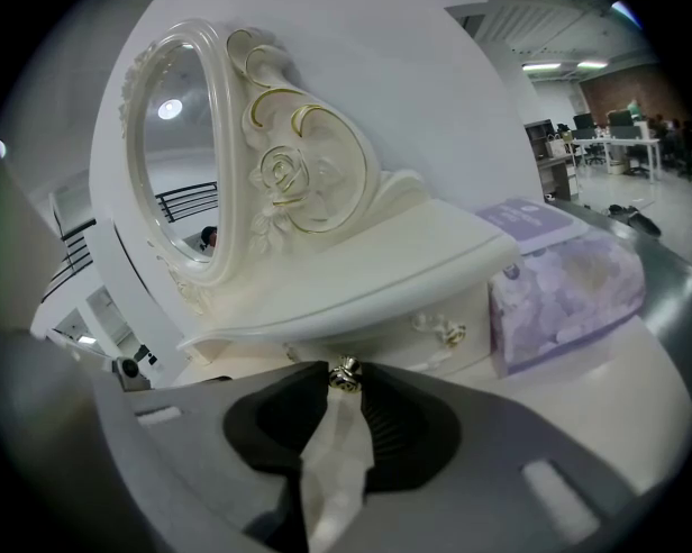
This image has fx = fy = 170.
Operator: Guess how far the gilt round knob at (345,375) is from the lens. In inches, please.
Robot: 3.9 inches
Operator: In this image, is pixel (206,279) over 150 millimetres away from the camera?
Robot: Yes
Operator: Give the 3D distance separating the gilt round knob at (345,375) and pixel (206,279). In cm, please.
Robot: 37.6 centimetres
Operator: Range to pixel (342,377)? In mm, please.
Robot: 99 millimetres
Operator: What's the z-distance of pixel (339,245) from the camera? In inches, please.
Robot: 7.8 inches
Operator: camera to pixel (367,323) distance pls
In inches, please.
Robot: 2.5 inches
